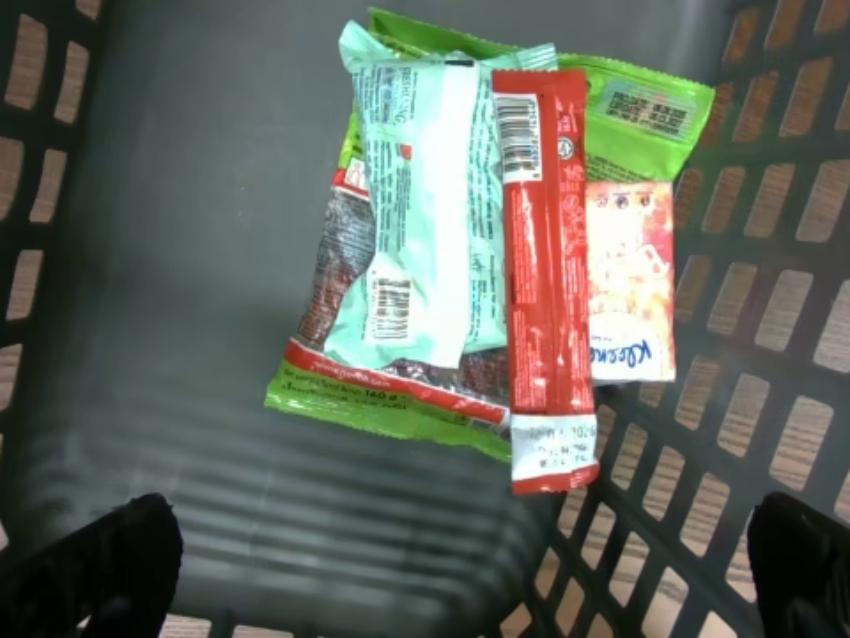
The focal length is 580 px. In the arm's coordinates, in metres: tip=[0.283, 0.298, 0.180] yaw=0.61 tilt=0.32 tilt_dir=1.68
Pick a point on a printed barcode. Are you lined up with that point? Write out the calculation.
Printed barcode: pixel (519, 112)
Going straight down, the gripper lands at: (416, 362)
Gap right in the picture: about 0.036 m
Gap up in the picture: about 0.087 m
Picture right, in the arm's axes = (cos(yaw), sin(yaw)) = (cos(0.61), sin(0.61)) = (0.820, 0.573)
Picture up, in the arm's axes = (-sin(yaw), cos(yaw)) = (-0.573, 0.820)
Move = gap right * picture right + gap up * picture up = 0.036 * (0.820, 0.573) + 0.087 * (-0.573, 0.820) = (-0.020, 0.092) m
Target = tip + move = (0.283, 0.298) + (-0.020, 0.092) = (0.263, 0.390) m
Length of the move = sqrt((-0.020)^2 + 0.092^2) = 0.094 m
Lined up (within 0.02 m)? 0.094 >= 0.02, so no
